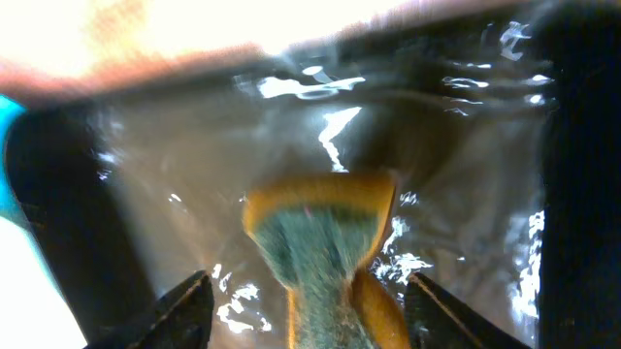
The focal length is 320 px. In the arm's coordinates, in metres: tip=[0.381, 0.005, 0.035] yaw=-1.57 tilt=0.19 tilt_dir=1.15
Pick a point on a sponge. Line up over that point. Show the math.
Sponge: at (325, 228)
Spot straight below the gripper: (324, 221)
Error right in the picture ≈ 0.003 m
Error up in the picture ≈ 0.013 m (measured parallel to the ground, though from here the point appears below the landing spot)
Picture right, in the arm's axes = (cos(yaw), sin(yaw)) = (cos(-1.57), sin(-1.57)) = (0.001, -1.000)
Picture up, in the arm's axes = (-sin(yaw), cos(yaw)) = (1.000, 0.001)
Move = error right * picture right + error up * picture up = 0.003 * (0.001, -1.000) + 0.013 * (1.000, 0.001) = (0.013, -0.003) m
New position = tip + move = (0.381, 0.005) + (0.013, -0.003) = (0.394, 0.002) m
Distance to move = sqrt(0.013^2 + (-0.003)^2) = 0.013 m
Lined up before moving (within 0.02 m)? 0.013 < 0.02, so yes
